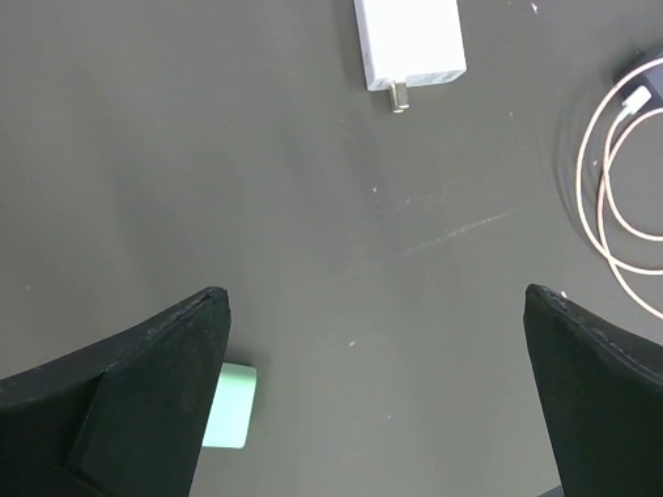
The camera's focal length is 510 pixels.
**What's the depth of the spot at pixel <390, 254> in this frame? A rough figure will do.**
Close to 31 centimeters.

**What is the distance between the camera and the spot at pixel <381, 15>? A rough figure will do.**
That's 27 centimeters.

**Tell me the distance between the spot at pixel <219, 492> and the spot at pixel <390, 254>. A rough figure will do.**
Around 17 centimeters.

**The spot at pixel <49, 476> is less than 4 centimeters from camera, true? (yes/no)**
no

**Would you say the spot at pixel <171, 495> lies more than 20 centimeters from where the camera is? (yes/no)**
no

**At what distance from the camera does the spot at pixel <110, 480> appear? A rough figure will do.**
Depth: 9 centimeters.

